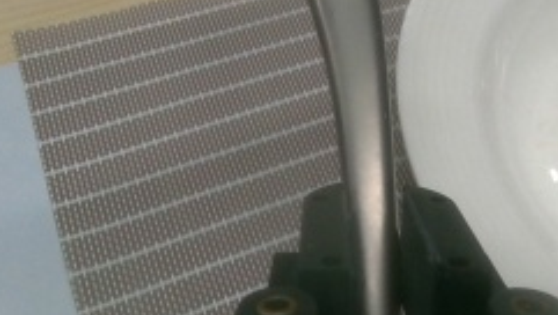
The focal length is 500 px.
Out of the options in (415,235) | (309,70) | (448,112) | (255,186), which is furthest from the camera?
(309,70)

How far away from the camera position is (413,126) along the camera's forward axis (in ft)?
0.490

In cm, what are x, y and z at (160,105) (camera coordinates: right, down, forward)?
(-4.3, -1.9, 19.1)

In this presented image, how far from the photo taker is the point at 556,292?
131mm

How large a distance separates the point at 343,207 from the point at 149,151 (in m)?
0.109

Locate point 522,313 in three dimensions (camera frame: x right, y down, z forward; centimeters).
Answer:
(3.3, 2.1, 6.4)

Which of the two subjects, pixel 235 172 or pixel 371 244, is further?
pixel 235 172

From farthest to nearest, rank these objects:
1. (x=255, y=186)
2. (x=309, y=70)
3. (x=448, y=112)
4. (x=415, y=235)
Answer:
(x=309, y=70)
(x=255, y=186)
(x=448, y=112)
(x=415, y=235)

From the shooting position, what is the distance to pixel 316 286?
0.241ft

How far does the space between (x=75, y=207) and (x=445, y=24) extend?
139 mm

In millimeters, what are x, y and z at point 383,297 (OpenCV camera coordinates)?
(18, 25, 86)

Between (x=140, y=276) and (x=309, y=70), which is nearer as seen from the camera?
(x=140, y=276)

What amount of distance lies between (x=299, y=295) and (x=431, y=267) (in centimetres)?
2.0

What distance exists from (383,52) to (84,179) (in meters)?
0.119

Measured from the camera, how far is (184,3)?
21.1 centimetres

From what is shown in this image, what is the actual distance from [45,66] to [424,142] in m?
0.142

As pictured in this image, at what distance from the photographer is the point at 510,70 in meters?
0.178

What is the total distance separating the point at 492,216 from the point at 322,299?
0.290 feet

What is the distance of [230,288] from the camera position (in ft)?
0.530

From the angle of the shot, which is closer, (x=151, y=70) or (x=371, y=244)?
(x=371, y=244)

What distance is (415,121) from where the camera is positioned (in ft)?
0.494

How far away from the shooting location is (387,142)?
3.79 inches

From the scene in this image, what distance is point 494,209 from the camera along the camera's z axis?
144 mm
